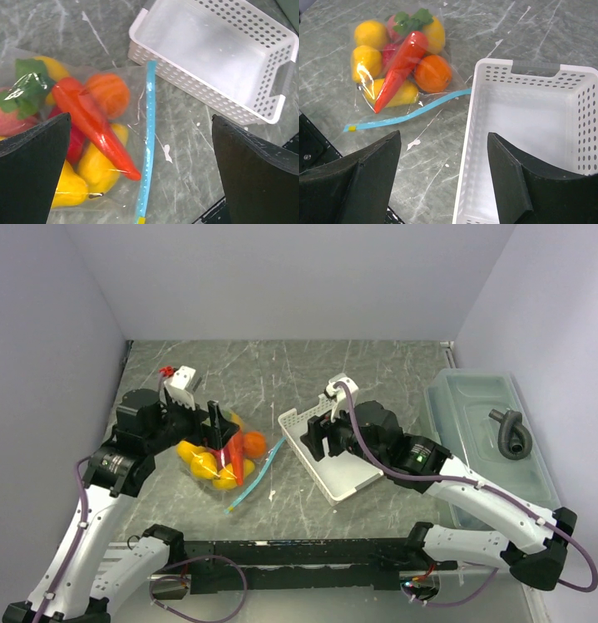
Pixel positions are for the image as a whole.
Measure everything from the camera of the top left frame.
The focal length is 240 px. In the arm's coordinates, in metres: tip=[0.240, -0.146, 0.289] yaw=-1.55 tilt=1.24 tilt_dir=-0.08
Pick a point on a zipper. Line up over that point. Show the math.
Zipper: pixel (149, 123)
Spot straight below the gripper: (105, 149)
Offset right in the picture ≈ 0.068 m
Offset up in the picture ≈ 0.048 m
Picture right, in the arm's axes = (cos(yaw), sin(yaw)) = (cos(-1.55), sin(-1.55)) = (0.021, -1.000)
Picture up, in the arm's axes = (-sin(yaw), cos(yaw)) = (1.000, 0.021)
Move = offset right × picture right + offset up × picture up = 0.068 × (0.021, -1.000) + 0.048 × (1.000, 0.021) = (0.049, -0.067) m
Goal = tip + move = (0.240, -0.146) + (0.049, -0.067) = (0.289, -0.213) m
Distance to move = √(0.049² + (-0.067)²) = 0.083 m
Lined up already (within 0.02 m)? 0.083 ≥ 0.02, so no
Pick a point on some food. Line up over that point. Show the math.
Food: pixel (81, 117)
Spot straight below the gripper: (105, 149)
Offset right in the picture ≈ -0.035 m
Offset up in the picture ≈ 0.040 m
Picture right, in the arm's axes = (cos(yaw), sin(yaw)) = (cos(-1.55), sin(-1.55)) = (0.021, -1.000)
Picture up, in the arm's axes = (-sin(yaw), cos(yaw)) = (1.000, 0.021)
Move = offset right × picture right + offset up × picture up = -0.035 × (0.021, -1.000) + 0.040 × (1.000, 0.021) = (0.039, 0.036) m
Goal = tip + move = (0.240, -0.146) + (0.039, 0.036) = (0.279, -0.110) m
Distance to move = √(0.039² + 0.036²) = 0.053 m
Lined up already (within 0.02 m)? 0.053 ≥ 0.02, so no
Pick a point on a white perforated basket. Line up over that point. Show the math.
White perforated basket: pixel (216, 62)
Spot straight below the gripper: (105, 149)
Offset right in the picture ≈ 0.226 m
Offset up in the picture ≈ 0.196 m
Picture right, in the arm's axes = (cos(yaw), sin(yaw)) = (cos(-1.55), sin(-1.55)) = (0.021, -1.000)
Picture up, in the arm's axes = (-sin(yaw), cos(yaw)) = (1.000, 0.021)
Move = offset right × picture right + offset up × picture up = 0.226 × (0.021, -1.000) + 0.196 × (1.000, 0.021) = (0.201, -0.222) m
Goal = tip + move = (0.240, -0.146) + (0.201, -0.222) = (0.441, -0.368) m
Distance to move = √(0.201² + (-0.222)²) = 0.299 m
Lined up already (within 0.02 m)? 0.299 ≥ 0.02, so no
